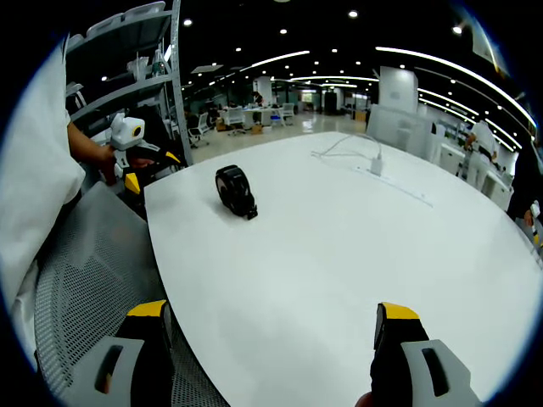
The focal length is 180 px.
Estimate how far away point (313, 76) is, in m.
4.500
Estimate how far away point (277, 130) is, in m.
4.027
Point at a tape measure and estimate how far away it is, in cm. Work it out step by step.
Pixel: (235, 191)
Edge pixels: (226, 166), (243, 217)
Span in the image = √((243 − 226)² + (217 − 166)²) = 54 px
Actual span ≈ 10.3 cm
Distance from the camera = focal length × actual span ÷ span in the image = 180 × 10.3 ÷ 54 = 34.3 cm
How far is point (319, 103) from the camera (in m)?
5.019
